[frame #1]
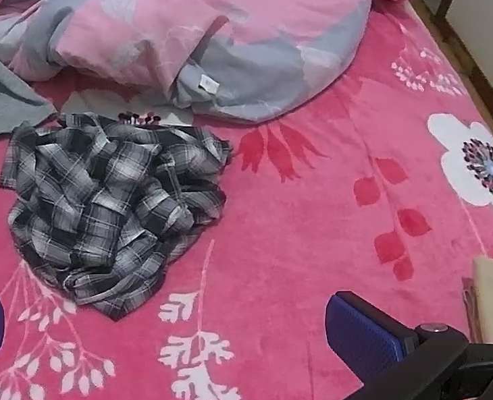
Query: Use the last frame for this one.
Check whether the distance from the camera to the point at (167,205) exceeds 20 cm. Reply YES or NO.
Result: YES
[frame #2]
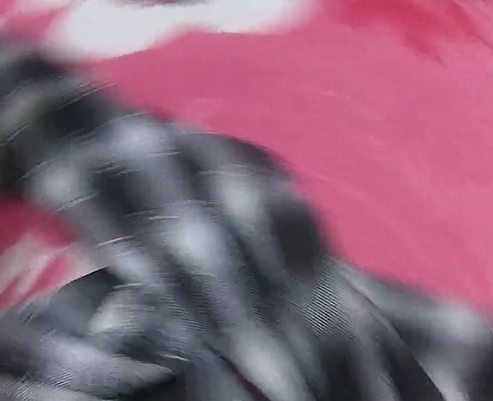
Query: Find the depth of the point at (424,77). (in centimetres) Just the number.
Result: 34.4
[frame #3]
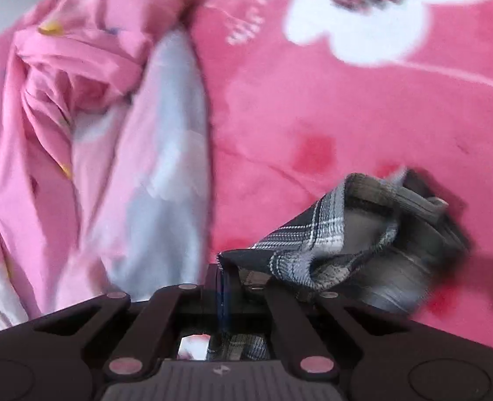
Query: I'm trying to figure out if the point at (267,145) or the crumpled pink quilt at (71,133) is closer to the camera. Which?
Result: point at (267,145)
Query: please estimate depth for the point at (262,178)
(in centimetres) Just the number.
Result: 37.3
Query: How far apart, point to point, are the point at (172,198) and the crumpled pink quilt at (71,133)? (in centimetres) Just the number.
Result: 32.5
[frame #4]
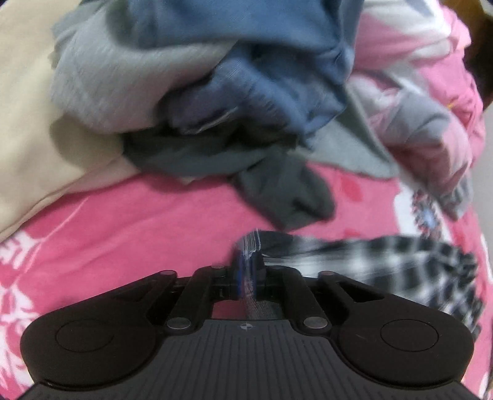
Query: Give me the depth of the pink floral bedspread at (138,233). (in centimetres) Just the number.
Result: 16.6
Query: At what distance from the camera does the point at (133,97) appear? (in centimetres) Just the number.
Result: 11.5
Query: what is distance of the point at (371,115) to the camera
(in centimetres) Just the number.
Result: 35.0
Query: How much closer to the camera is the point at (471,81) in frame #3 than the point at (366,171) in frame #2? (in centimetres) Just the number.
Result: 10.1
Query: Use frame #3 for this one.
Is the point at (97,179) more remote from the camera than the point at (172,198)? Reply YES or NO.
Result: YES
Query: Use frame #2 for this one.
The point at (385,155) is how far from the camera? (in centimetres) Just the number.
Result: 30.4
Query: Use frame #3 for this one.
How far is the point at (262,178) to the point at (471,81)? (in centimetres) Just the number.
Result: 24.6
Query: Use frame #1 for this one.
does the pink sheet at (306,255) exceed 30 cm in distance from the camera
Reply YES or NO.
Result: YES
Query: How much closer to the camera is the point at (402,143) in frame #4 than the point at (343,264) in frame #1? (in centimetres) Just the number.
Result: 25.0
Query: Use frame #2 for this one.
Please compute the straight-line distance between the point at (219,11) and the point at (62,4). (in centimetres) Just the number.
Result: 14.1
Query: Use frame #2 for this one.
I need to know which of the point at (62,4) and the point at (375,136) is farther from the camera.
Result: point at (62,4)
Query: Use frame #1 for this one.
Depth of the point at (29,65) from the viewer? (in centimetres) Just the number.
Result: 64.3
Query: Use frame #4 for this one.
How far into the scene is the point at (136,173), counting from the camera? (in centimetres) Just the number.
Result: 18.9
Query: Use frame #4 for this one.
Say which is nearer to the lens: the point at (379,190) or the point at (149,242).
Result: point at (149,242)
